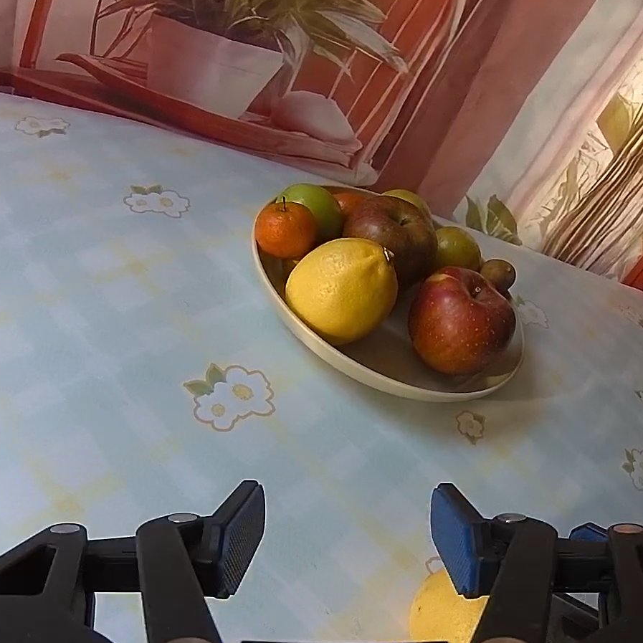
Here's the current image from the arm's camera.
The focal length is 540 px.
Q1. Shifting the lemon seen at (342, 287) which way, left or right in the camera view, would widen the horizontal gap between it and the red apple seen at (461, 323)?
[a] left
[b] right
A1. [a] left

Q2. To wedge a folded napkin into the gap between the red apple seen at (461, 323) and the lemon, which side of the red apple seen at (461, 323) should it go against, from the camera's view: right or left?
[a] left
[b] right
A2. [a] left

